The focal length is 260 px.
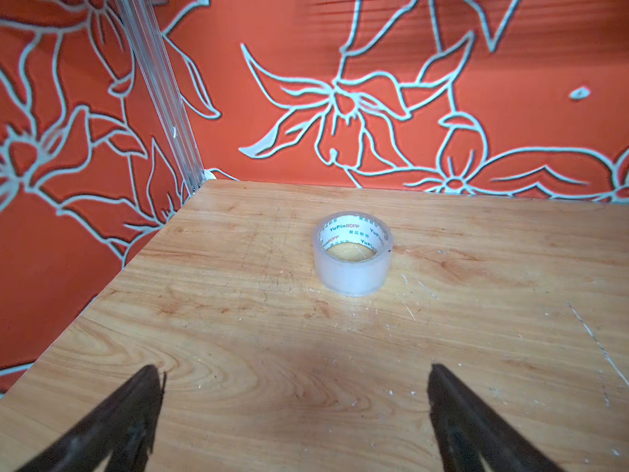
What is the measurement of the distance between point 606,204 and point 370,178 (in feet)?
1.067

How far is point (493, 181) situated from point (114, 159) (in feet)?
1.963

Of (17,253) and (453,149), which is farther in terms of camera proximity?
(453,149)

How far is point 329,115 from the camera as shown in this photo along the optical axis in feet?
1.425

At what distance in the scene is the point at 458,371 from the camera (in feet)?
0.808

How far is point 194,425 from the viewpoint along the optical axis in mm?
220

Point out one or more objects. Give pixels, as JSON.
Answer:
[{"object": "clear tape roll", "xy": [352, 253]}]

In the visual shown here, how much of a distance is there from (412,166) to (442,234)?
5.39 inches

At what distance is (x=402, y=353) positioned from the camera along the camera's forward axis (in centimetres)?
25.9

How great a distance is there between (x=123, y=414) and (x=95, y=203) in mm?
392

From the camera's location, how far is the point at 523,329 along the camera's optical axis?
27.2 cm

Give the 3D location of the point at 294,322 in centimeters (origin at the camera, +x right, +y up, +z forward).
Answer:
(-2.2, -8.7, 28.7)

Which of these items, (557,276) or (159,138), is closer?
(557,276)

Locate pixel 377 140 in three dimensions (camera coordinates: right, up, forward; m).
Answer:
(0.103, 0.149, 0.445)

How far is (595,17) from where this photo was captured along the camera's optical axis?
318mm

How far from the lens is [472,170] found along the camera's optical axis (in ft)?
1.464

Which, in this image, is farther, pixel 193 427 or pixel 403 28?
pixel 403 28

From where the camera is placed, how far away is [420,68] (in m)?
0.376
